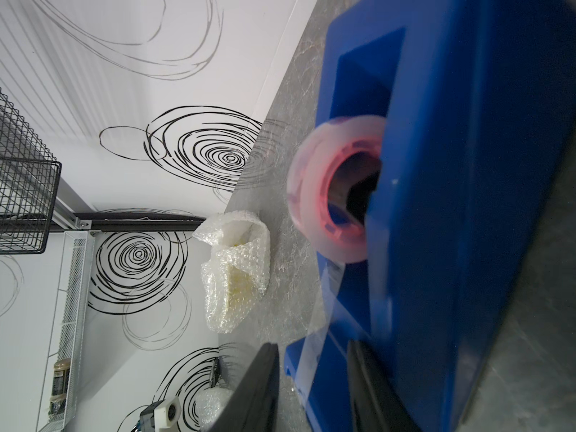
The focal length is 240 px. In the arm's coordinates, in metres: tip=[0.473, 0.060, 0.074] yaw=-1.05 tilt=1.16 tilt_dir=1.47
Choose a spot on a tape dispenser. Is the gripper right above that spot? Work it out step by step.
Tape dispenser: pixel (460, 188)
Where the gripper would land: (317, 352)
Gap right in the picture ≈ 0.051 m
Gap up in the picture ≈ 0.053 m
Picture right, in the arm's axes = (cos(yaw), sin(yaw)) = (cos(-1.05), sin(-1.05)) = (0.498, -0.867)
Picture up, in the arm's axes = (-sin(yaw), cos(yaw)) = (0.867, 0.498)
Move = gap right × picture right + gap up × picture up = 0.051 × (0.498, -0.867) + 0.053 × (0.867, 0.498) = (0.071, -0.018) m
Target = tip + move = (0.473, 0.060) + (0.071, -0.018) = (0.544, 0.042) m
Distance to move = √(0.071² + (-0.018)²) = 0.073 m
Lined up (within 0.02 m)? 0.073 ≥ 0.02, so no
